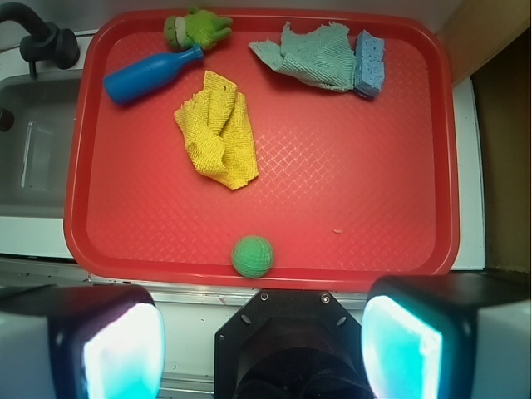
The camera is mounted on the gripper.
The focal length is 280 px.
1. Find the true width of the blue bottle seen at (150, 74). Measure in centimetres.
Approximately 3.5 cm.
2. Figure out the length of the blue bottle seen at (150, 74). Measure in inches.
Estimated 4.4 in.
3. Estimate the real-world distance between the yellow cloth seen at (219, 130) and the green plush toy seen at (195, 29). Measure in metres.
Approximately 0.117 m.
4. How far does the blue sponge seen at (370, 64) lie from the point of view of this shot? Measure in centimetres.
Roughly 28.1 cm from the viewpoint.
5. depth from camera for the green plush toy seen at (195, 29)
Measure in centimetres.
I'd estimate 28.7 cm.
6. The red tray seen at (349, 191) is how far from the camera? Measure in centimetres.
Close to 28.8 cm.
